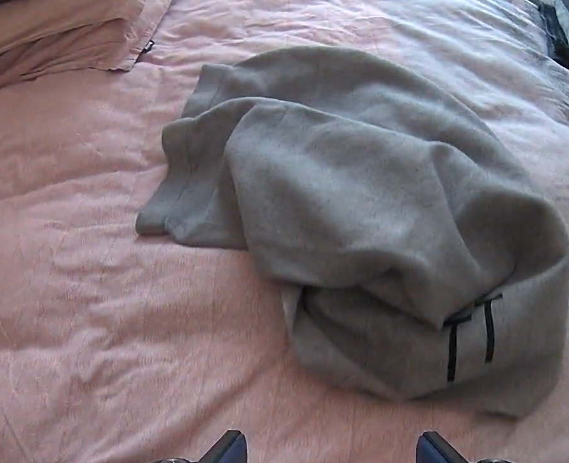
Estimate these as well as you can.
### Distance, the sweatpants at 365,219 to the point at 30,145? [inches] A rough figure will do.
24 inches

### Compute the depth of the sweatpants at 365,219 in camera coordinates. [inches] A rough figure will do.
16 inches

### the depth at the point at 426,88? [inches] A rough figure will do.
23 inches

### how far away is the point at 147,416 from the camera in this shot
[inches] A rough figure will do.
15 inches

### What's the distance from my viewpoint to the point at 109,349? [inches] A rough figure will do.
17 inches

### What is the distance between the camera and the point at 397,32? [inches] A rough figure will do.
30 inches

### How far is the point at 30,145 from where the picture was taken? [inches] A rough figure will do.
28 inches

